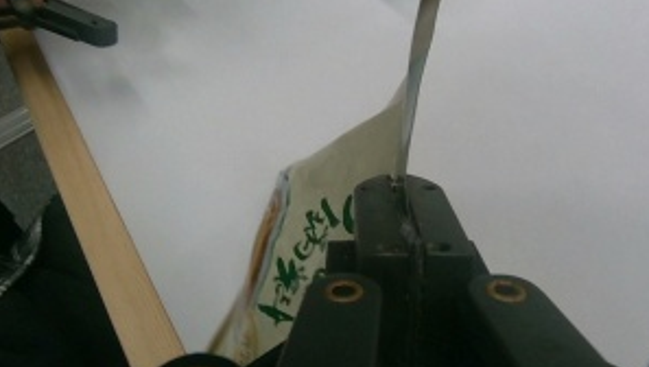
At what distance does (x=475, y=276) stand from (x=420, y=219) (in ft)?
0.053

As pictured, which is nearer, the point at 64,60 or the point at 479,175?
the point at 479,175

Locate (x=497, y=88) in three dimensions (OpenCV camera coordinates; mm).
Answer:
(104, -57, 280)

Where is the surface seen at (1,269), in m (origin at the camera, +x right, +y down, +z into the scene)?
(-0.230, 0.062, 0.350)

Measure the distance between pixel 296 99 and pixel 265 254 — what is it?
10.6 centimetres

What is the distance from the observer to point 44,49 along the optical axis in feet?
1.218

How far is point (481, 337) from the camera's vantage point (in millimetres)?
64

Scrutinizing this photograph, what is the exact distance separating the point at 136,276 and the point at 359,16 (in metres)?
0.220

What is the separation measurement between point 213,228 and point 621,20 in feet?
0.920

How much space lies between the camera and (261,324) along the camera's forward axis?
22.8cm

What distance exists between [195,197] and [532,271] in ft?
0.617

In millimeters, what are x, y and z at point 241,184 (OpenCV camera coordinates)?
(-48, 1, 281)

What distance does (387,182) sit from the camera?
0.415 ft

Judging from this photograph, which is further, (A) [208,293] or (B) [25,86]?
(B) [25,86]

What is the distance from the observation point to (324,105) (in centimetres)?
29.7

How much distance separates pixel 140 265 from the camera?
272 millimetres

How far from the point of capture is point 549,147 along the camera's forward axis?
25.5cm

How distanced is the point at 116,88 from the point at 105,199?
86 mm

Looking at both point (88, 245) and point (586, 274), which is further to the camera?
point (88, 245)

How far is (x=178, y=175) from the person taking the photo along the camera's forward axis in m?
0.292

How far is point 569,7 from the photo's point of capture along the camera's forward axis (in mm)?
300

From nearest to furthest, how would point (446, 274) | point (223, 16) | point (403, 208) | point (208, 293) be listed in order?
point (446, 274) < point (403, 208) < point (208, 293) < point (223, 16)

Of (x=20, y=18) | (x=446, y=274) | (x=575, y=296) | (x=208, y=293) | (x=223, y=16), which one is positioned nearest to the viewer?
(x=446, y=274)
